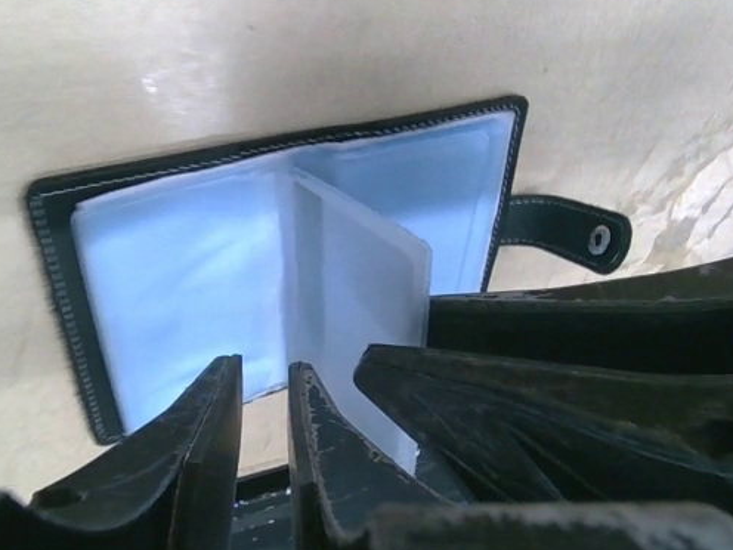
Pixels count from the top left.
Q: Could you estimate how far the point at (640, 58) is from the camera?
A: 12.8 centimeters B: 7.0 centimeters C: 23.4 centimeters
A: C
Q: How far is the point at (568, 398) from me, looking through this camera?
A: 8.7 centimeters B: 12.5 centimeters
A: B
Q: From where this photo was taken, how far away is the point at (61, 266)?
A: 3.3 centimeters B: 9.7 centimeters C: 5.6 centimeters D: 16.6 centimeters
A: D
